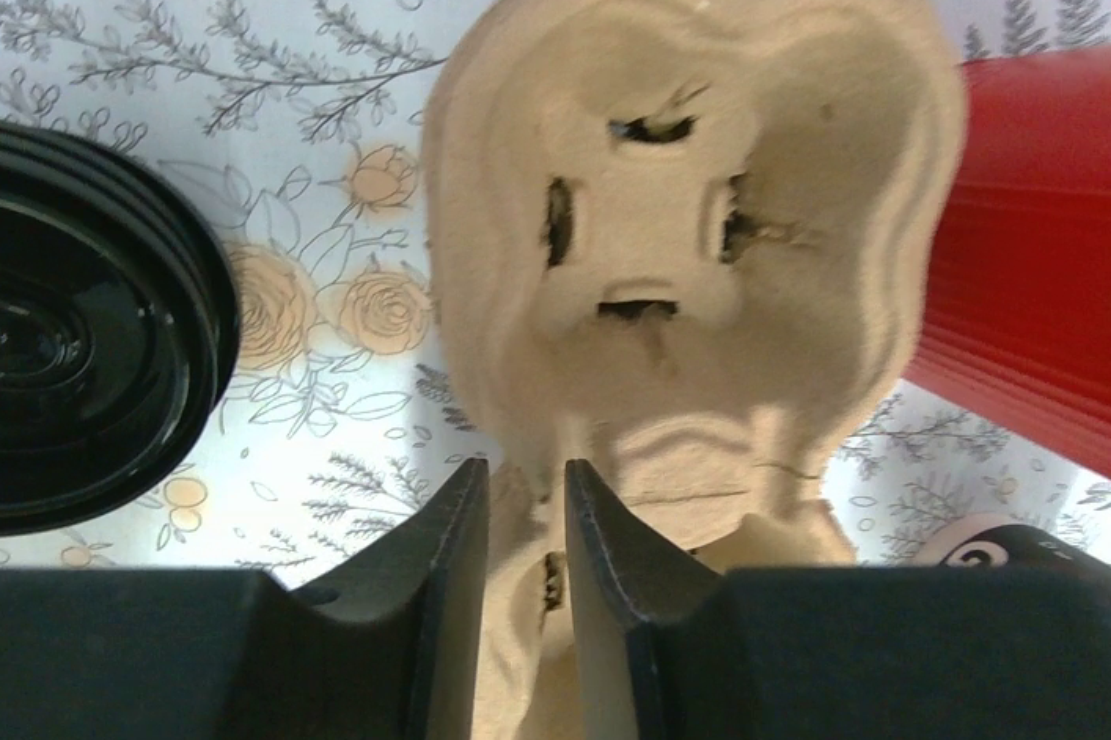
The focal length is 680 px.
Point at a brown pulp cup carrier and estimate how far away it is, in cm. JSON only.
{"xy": [687, 231], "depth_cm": 17.2}
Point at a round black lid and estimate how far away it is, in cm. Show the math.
Location: (11, 310)
Endpoints: (54, 528), (55, 132)
Size in pixels = √((55 - 54)² + (528 - 132)²) = 396 px
Actual size ≈ 9.0 cm
Distance = focal length × actual size / size in pixels = 680 × 9.0 / 396 = 15.5 cm
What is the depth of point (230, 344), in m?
0.175
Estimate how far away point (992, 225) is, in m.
0.159
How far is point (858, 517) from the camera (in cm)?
26.4
